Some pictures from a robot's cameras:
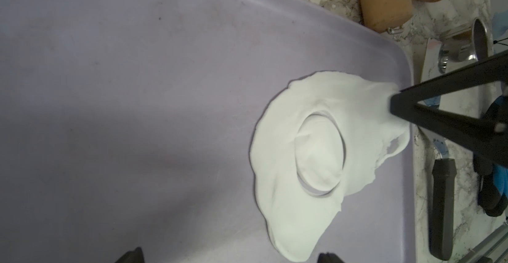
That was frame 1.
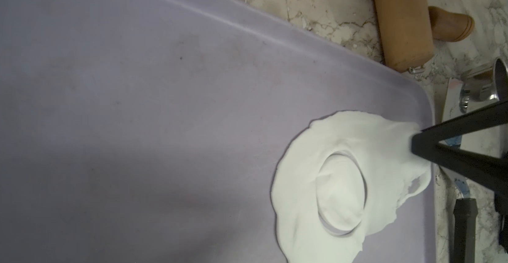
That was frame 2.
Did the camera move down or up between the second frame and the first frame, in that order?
Down
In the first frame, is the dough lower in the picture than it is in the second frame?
No
